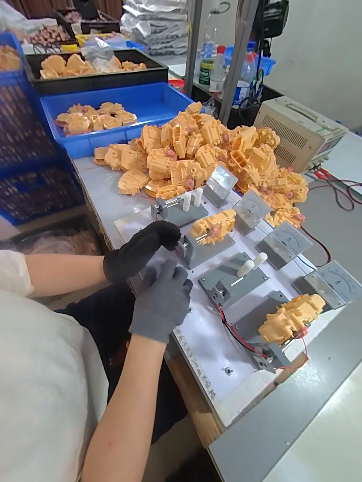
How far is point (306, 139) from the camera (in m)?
0.549
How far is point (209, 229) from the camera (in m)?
0.315
